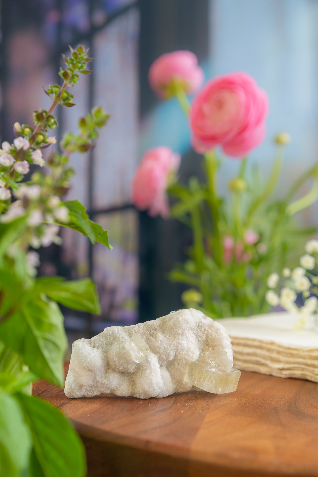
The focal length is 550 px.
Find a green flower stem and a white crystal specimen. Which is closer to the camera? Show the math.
Green flower stem: at (213, 203), depth ≈ 50.2 cm
White crystal specimen: at (156, 362), depth ≈ 28.9 cm
Compare the depths: 28.9 < 50.2
Closer: white crystal specimen
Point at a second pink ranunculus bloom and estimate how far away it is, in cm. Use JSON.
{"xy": [229, 115], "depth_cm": 45.3}
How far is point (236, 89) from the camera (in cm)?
45.6
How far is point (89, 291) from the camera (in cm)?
23.4
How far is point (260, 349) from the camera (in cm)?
33.2
